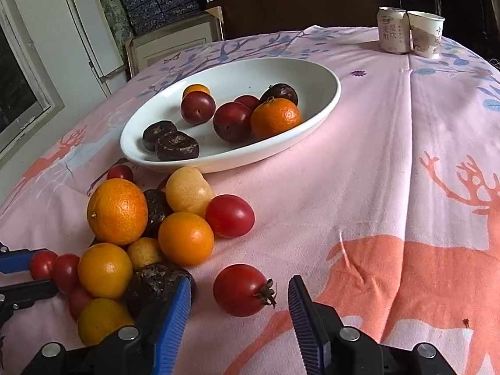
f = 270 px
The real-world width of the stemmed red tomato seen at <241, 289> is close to 29 mm.
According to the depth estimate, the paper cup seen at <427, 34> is 308 mm from the camera.
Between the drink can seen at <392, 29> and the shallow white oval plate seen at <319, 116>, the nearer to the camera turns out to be the shallow white oval plate.
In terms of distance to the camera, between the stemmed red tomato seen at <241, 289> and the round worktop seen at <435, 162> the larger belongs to the round worktop.
